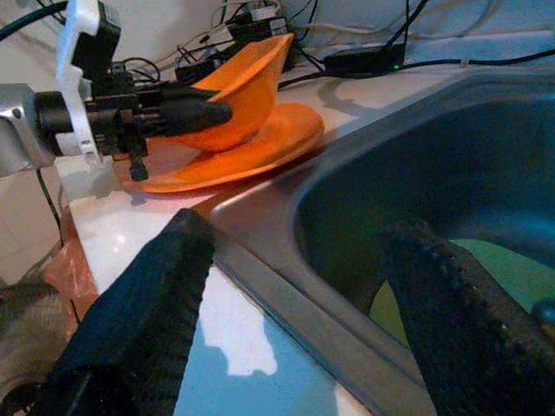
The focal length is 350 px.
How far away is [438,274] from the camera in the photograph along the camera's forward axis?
7.4cm

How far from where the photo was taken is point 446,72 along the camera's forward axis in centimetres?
49.4

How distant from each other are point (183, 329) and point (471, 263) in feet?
0.21

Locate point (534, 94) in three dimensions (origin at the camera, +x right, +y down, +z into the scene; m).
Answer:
(0.270, -0.113, 0.369)

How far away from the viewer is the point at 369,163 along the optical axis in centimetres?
34.5

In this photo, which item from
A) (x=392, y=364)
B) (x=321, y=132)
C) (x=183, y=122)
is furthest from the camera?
(x=321, y=132)

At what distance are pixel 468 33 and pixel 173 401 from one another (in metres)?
0.58

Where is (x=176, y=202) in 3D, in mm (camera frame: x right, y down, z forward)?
(-94, 1, 312)

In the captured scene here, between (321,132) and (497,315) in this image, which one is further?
(321,132)

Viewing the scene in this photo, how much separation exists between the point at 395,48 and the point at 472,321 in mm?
577

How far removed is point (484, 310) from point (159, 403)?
6.3 cm

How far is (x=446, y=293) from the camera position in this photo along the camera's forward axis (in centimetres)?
7.1

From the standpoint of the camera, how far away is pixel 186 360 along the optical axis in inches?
3.07

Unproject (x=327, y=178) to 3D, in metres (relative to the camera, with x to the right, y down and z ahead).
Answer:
(0.043, -0.020, 0.314)

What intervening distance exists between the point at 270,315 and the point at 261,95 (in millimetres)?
209

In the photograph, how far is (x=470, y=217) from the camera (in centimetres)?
42.5

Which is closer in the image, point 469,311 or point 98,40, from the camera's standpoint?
point 469,311

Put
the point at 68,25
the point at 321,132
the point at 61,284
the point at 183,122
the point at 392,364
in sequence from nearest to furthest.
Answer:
the point at 392,364 < the point at 68,25 < the point at 183,122 < the point at 321,132 < the point at 61,284

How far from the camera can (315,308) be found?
6.92 inches

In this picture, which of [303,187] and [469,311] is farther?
[303,187]

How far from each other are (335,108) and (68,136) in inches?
12.49

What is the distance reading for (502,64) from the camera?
18.19 inches

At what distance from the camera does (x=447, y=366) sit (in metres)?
0.07
